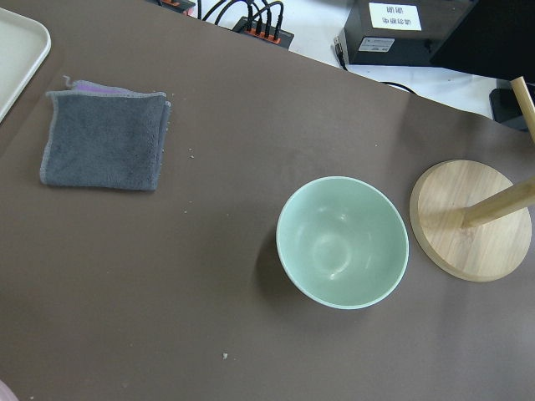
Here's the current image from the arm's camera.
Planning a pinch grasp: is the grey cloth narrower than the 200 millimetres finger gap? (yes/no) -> yes
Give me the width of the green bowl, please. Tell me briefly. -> Looks like 132 millimetres.
